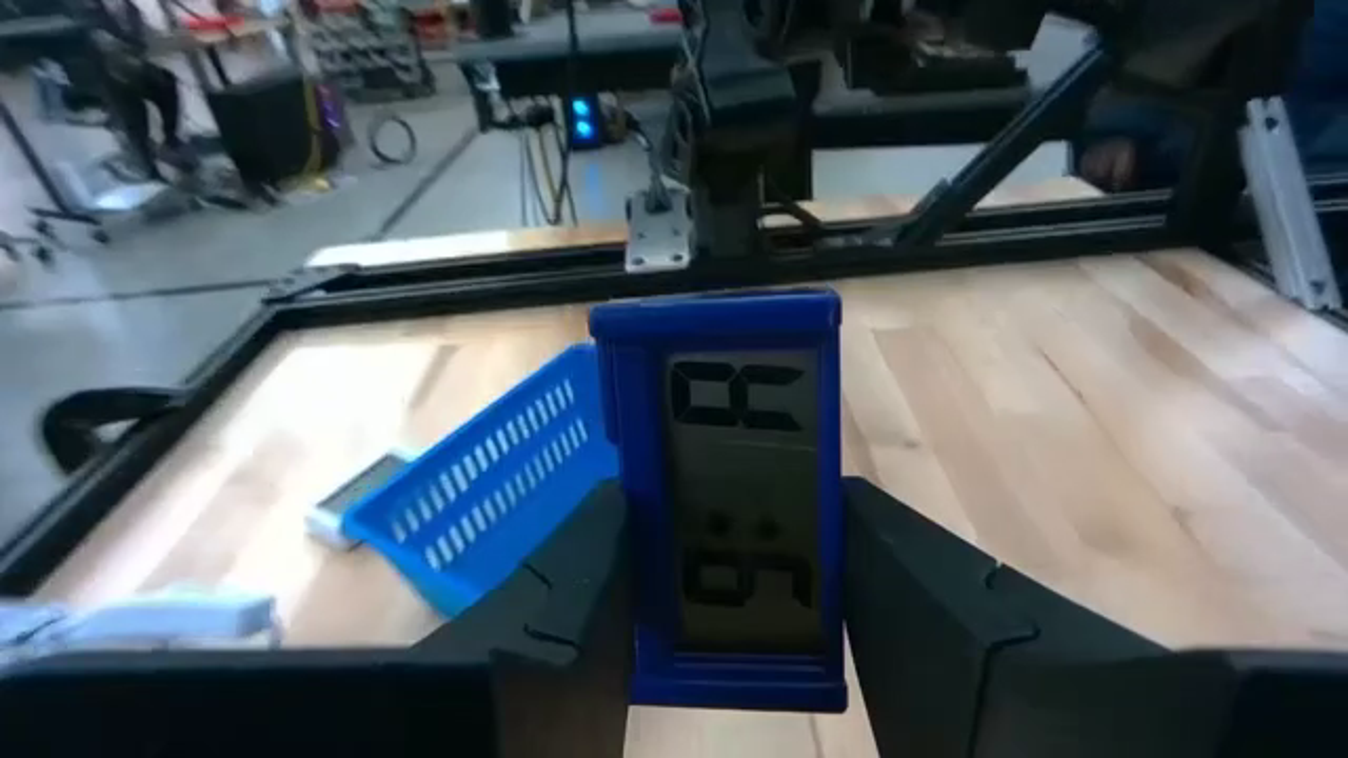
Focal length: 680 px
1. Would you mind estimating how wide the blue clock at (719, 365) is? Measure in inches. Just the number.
1.1
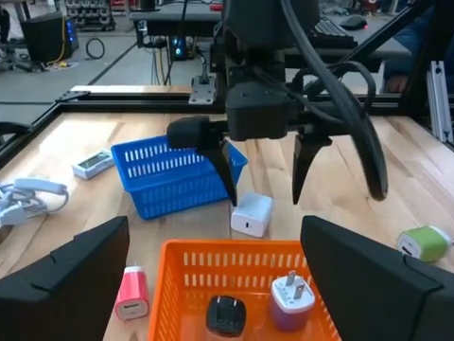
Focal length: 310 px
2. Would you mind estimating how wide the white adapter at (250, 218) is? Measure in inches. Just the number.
1.5
